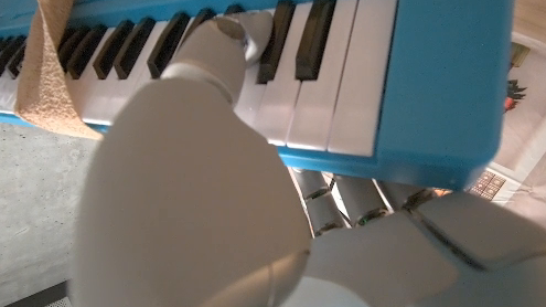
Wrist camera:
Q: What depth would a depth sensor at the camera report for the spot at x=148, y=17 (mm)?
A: approx. 138 mm
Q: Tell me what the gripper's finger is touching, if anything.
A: A pale robotic finger appears to be touching the keys of a keyboard instrument.
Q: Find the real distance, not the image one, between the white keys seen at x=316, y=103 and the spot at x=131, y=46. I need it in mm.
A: approx. 101 mm
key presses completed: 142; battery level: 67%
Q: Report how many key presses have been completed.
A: 142 key presses
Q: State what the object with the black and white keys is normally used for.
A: Playing music.
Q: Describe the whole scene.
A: A pale robotic hand reaches over a blue keyboard with black and white keys, with a tan strip lying across the keys at the left. A grey surface shows at the lower left, and metallic parts of the hand are visible below the keyboard. Part of a lighter, cluttered background is visible at the right.
